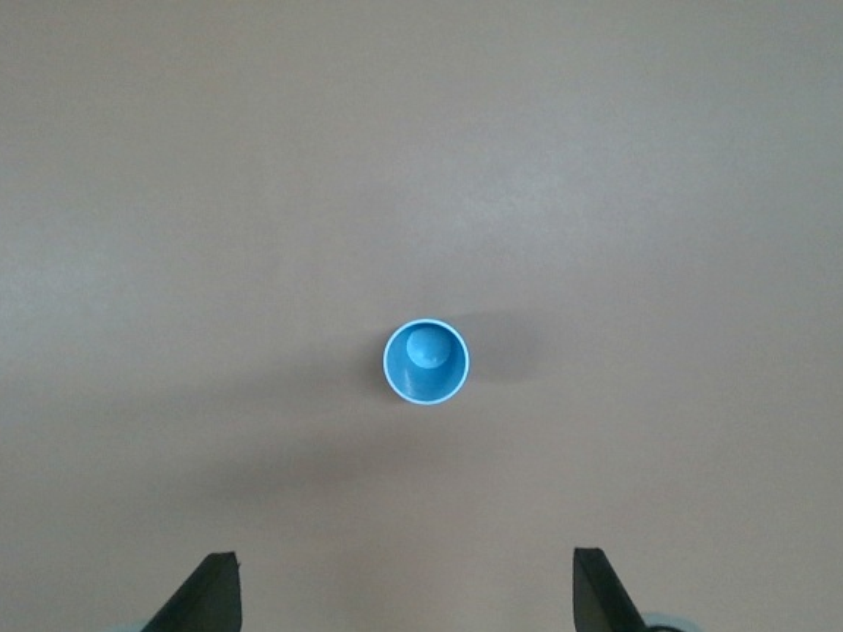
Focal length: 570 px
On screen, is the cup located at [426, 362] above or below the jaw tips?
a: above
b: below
a
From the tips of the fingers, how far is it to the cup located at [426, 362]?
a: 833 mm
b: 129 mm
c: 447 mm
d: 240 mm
c
